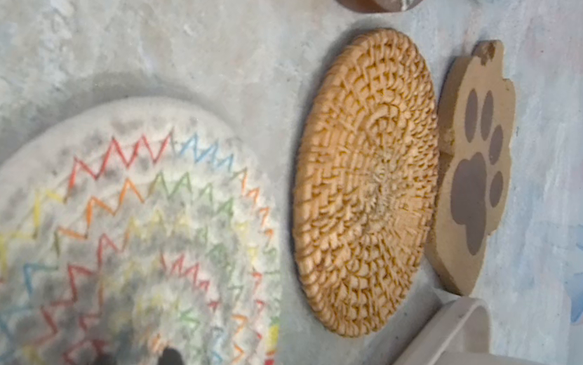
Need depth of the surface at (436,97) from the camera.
251 mm
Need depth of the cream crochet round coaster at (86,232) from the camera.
86 mm
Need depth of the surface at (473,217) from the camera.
298 mm
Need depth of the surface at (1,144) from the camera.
73 mm
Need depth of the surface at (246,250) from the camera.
129 mm
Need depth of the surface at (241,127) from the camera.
132 mm
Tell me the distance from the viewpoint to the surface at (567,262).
615 mm
